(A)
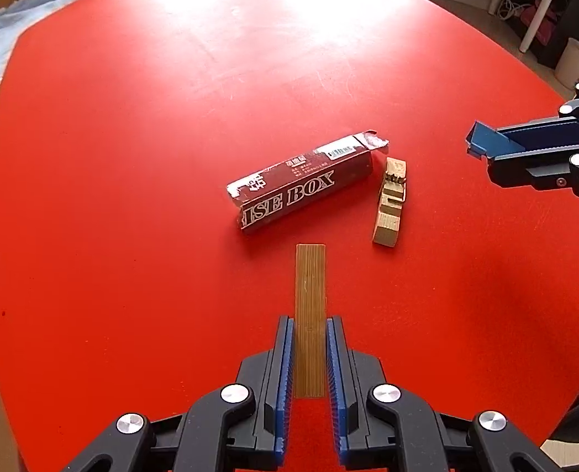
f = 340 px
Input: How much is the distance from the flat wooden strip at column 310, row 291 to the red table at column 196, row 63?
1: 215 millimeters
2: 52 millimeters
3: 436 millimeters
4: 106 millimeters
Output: 1
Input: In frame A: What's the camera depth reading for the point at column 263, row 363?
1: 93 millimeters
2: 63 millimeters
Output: 1
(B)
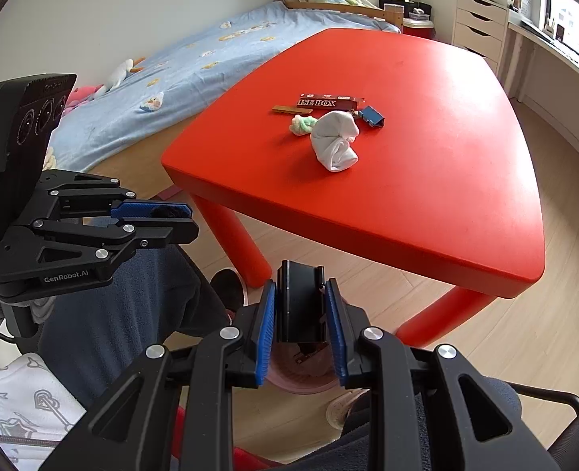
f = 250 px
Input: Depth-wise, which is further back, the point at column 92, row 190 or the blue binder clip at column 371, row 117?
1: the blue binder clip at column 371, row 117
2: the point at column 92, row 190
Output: 1
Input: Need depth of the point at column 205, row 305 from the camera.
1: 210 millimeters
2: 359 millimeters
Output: 2
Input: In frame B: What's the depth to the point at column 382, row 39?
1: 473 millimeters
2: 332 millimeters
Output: 1
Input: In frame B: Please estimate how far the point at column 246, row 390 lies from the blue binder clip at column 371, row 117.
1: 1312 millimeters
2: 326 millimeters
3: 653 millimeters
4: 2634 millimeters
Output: 3
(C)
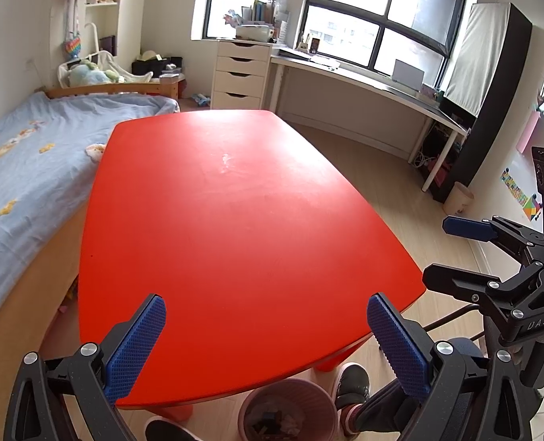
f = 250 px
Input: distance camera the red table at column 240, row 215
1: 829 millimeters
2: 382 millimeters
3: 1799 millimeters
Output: 2
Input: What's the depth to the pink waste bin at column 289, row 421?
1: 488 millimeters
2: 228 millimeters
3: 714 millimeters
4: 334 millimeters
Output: 1
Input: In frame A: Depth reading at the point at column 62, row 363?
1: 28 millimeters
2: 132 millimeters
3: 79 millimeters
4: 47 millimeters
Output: 2
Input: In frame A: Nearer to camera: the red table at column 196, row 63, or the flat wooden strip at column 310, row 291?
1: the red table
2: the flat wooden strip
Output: 2
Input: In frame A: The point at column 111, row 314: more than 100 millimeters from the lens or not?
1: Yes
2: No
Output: 1
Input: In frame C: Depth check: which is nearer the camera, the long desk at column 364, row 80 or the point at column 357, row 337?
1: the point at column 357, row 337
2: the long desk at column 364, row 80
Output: 1
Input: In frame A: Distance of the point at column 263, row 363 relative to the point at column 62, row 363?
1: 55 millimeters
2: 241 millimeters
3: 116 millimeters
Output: 3
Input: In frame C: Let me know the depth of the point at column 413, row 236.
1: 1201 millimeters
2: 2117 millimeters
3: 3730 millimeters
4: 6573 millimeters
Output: 1
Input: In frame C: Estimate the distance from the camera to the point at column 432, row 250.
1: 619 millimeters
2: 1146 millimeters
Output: 2
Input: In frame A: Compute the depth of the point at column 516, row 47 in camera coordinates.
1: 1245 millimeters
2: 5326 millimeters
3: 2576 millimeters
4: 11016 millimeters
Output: 1
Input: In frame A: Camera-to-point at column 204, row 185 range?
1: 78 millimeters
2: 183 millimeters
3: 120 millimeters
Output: 2
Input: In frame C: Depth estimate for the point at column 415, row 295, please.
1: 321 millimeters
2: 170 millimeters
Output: 1
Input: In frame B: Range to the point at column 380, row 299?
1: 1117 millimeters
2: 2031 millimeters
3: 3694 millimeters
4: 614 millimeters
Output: 4
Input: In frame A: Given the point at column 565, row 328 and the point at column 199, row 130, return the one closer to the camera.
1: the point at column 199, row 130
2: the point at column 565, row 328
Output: 2
